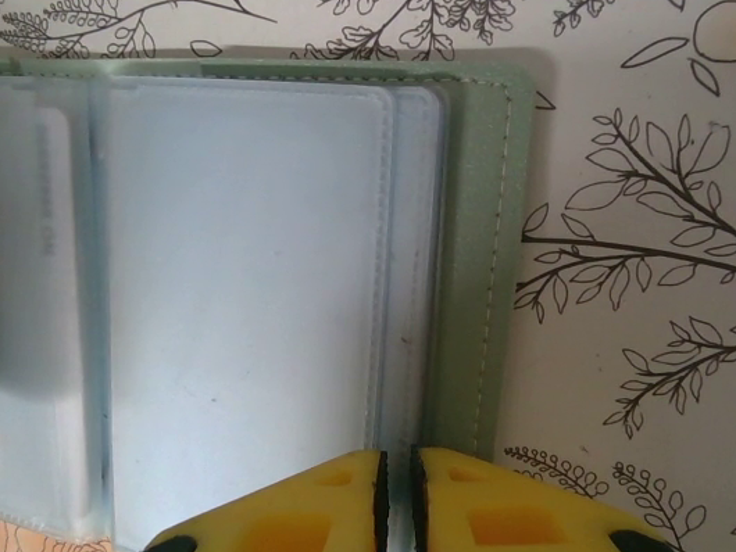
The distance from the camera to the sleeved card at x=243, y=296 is 9.7cm.
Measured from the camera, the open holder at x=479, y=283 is 8.9cm away.
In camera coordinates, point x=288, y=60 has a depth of 9.6cm.
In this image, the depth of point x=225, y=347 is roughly 10.1cm.
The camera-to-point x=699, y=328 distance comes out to 8.3cm.
